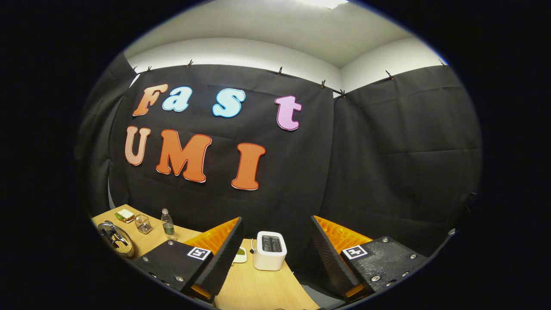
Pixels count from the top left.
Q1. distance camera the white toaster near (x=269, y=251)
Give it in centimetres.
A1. Roughly 43.2 cm

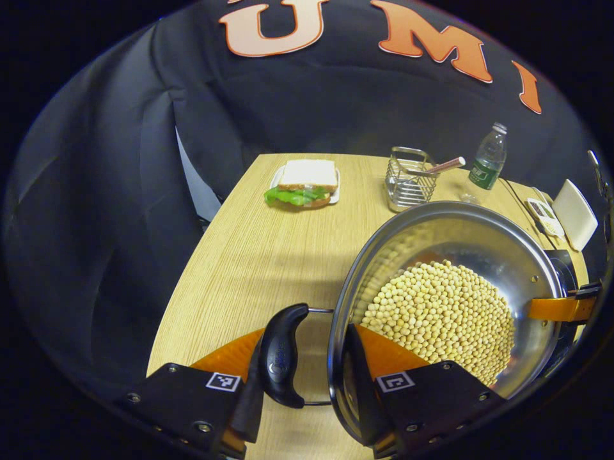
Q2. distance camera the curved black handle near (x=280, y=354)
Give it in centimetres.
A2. Roughly 8.5 cm

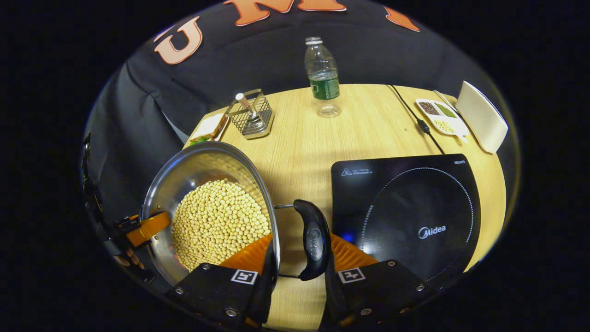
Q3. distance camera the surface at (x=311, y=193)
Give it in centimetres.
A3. Roughly 22.7 cm

